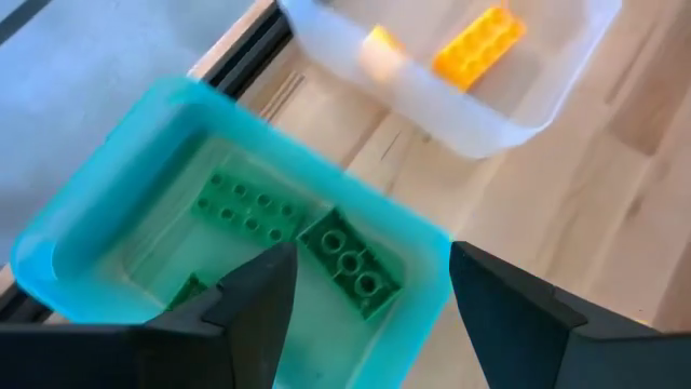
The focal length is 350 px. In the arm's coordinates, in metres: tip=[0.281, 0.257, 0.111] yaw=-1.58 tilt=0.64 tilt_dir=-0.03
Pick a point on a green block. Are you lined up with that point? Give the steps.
Green block: at (351, 263)
Where the gripper would land, going straight down: (363, 278)
Gap right in the image ≈ -0.007 m
Gap up in the image ≈ 0.010 m
Image right, in the arm's axes = (cos(yaw), sin(yaw)) = (cos(-1.58), sin(-1.58)) = (-0.009, -1.000)
Image up, in the arm's axes = (-sin(yaw), cos(yaw)) = (1.000, -0.009)
Move = gap right · image right + gap up · image up = -0.007 · (-0.009, -1.000) + 0.010 · (1.000, -0.009) = (0.010, 0.007) m
Target = tip + move = (0.281, 0.257) + (0.010, 0.007) = (0.291, 0.264) m
Length of the move = √(0.010² + 0.007²) = 0.012 m
Lined up (within 0.02 m)? 0.012 < 0.02, so yes
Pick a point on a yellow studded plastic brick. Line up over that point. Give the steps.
Yellow studded plastic brick: at (476, 49)
Where the gripper would land, going straight down: (363, 278)
Gap right in the image ≈ 0.084 m
Gap up in the image ≈ 0.159 m
Image right, in the arm's axes = (cos(yaw), sin(yaw)) = (cos(-1.58), sin(-1.58)) = (-0.009, -1.000)
Image up, in the arm's axes = (-sin(yaw), cos(yaw)) = (1.000, -0.009)
Move = gap right · image right + gap up · image up = 0.084 · (-0.009, -1.000) + 0.159 · (1.000, -0.009) = (0.158, -0.085) m
Target = tip + move = (0.281, 0.257) + (0.158, -0.085) = (0.439, 0.172) m
Length of the move = √(0.158² + (-0.085)²) = 0.179 m
Lined up to begin with (within 0.02 m)? 0.179 ≥ 0.02, so no
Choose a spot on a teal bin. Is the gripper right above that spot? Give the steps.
Teal bin: at (200, 188)
Where the gripper would land, going straight down: (363, 278)
Gap right in the image ≈ -0.110 m
Gap up in the image ≈ 0.061 m
Image right, in the arm's axes = (cos(yaw), sin(yaw)) = (cos(-1.58), sin(-1.58)) = (-0.009, -1.000)
Image up, in the arm's axes = (-sin(yaw), cos(yaw)) = (1.000, -0.009)
Move = gap right · image right + gap up · image up = -0.110 · (-0.009, -1.000) + 0.061 · (1.000, -0.009) = (0.062, 0.109) m
Target = tip + move = (0.281, 0.257) + (0.062, 0.109) = (0.343, 0.366) m
Length of the move = √(0.062² + 0.109²) = 0.125 m
Lined up (within 0.02 m)? 0.125 ≥ 0.02, so no
